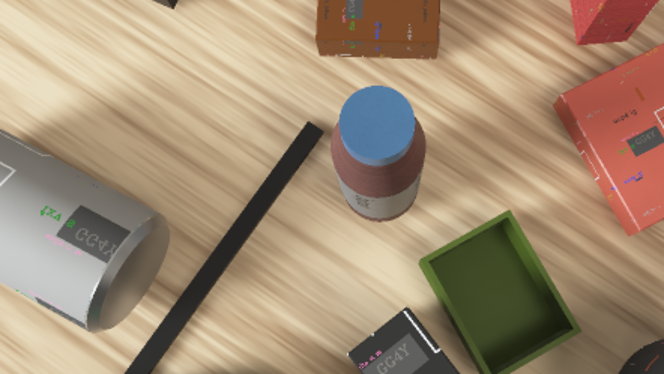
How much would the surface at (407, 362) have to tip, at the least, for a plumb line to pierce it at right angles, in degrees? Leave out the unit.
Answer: 0
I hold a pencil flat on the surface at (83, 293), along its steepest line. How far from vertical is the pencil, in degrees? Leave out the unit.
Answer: 62
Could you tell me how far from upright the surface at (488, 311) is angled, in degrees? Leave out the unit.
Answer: 90
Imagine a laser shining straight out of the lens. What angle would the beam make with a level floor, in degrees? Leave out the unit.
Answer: 79
